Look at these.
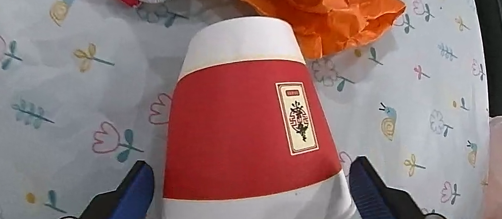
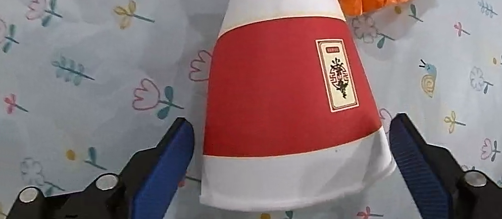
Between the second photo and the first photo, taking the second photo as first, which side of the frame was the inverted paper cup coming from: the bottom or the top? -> The top.
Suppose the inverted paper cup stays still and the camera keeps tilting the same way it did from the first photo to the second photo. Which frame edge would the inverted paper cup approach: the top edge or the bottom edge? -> The top edge.
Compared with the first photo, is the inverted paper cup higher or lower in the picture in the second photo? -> Higher.
